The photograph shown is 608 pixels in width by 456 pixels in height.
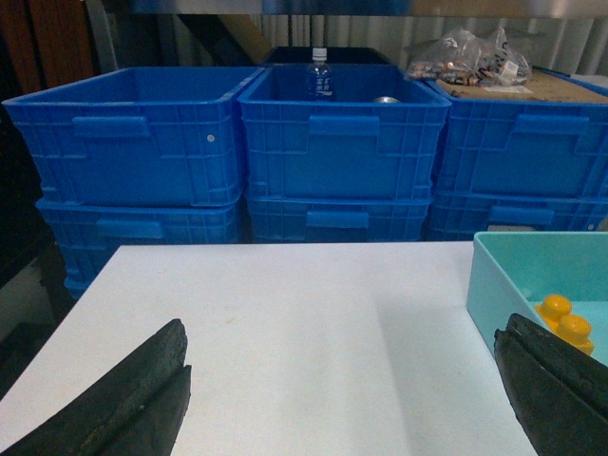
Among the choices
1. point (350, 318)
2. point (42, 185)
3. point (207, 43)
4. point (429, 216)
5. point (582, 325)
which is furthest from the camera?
point (207, 43)

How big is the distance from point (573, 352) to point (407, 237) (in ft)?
1.97

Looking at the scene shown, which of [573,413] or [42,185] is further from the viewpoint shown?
[42,185]

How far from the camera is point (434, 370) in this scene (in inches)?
15.53

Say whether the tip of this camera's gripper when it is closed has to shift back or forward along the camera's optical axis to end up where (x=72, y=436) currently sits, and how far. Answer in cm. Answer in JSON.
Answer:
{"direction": "back", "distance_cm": 3.8}

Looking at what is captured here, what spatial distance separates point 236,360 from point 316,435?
11.9cm

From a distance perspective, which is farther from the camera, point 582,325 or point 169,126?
point 169,126

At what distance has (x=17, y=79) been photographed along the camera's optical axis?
768 millimetres

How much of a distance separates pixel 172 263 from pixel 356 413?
34.7 centimetres

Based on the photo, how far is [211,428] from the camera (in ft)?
1.11

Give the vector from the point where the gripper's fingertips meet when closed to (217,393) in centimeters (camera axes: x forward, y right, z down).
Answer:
(26.9, -10.1, 12.9)

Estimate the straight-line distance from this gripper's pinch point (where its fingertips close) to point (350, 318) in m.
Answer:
0.37

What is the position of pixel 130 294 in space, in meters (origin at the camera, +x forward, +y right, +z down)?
(0.504, -0.239, 0.075)

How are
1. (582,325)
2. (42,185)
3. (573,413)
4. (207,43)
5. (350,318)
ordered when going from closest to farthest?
(573,413)
(582,325)
(350,318)
(42,185)
(207,43)

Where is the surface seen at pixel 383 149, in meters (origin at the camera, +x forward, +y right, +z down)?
(0.594, 0.109, -0.135)

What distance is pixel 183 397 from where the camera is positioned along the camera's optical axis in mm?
101

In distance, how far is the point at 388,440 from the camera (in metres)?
0.33

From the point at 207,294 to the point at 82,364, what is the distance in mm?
157

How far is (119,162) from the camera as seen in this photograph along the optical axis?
0.56 metres

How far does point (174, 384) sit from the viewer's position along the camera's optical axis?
91 mm

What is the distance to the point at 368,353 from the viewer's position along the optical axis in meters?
0.41

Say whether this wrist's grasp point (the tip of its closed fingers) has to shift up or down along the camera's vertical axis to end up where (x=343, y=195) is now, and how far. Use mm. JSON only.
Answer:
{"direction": "up", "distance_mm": 92}

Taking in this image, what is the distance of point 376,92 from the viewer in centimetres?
92.7

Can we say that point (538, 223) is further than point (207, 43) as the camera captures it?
No

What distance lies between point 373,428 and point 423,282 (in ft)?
0.78

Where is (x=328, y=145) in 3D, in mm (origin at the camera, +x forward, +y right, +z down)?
(590, 23, -140)

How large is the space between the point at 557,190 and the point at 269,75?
0.61 metres
